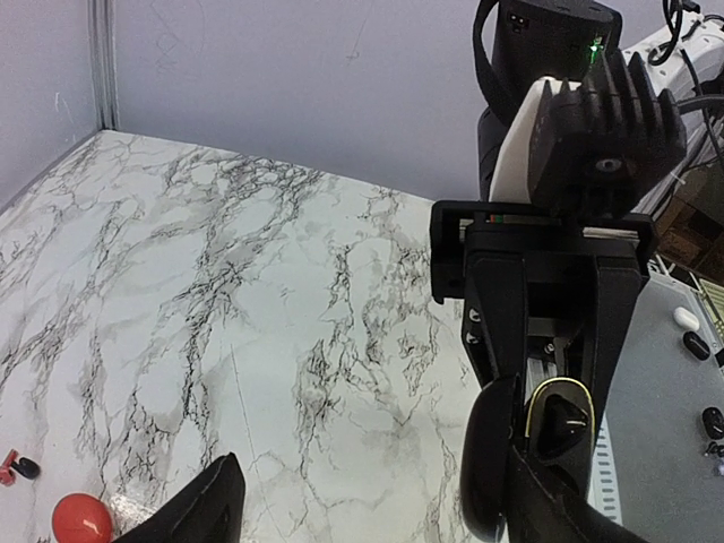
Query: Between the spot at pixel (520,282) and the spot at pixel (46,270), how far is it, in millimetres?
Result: 462mm
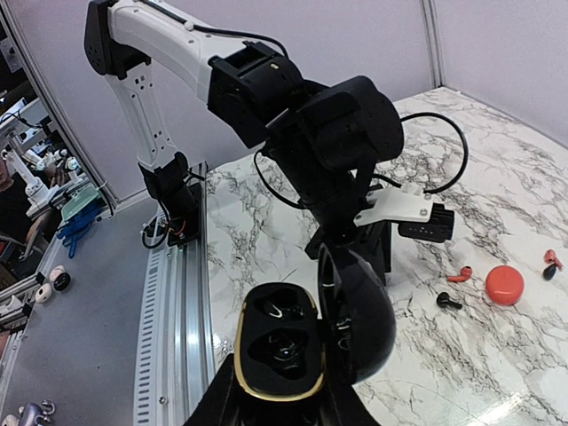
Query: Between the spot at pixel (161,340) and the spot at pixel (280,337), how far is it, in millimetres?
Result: 386mm
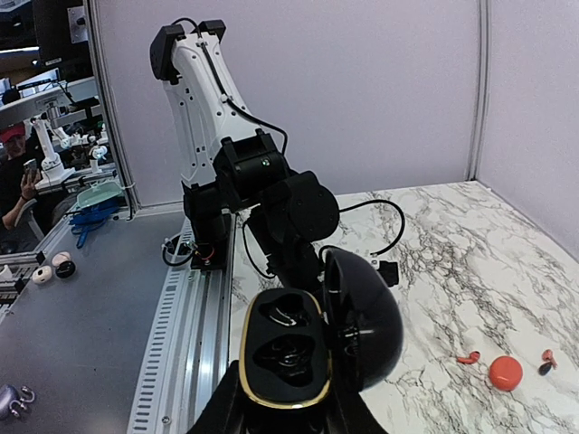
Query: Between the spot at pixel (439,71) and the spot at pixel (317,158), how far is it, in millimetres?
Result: 428mm
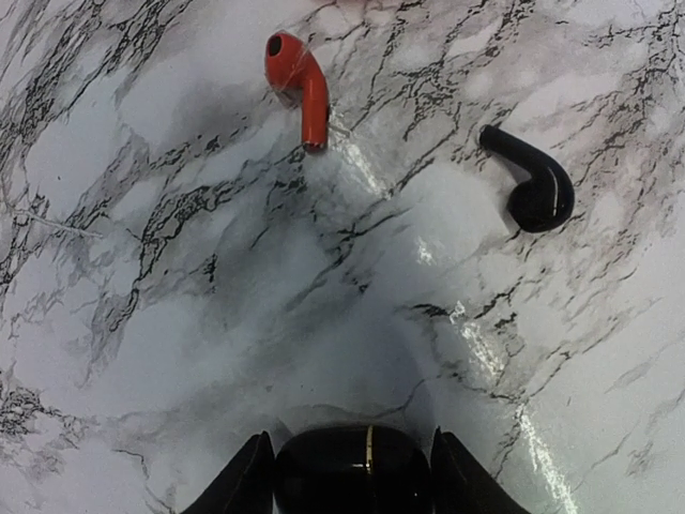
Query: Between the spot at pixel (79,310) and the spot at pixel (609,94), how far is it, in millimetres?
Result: 194mm
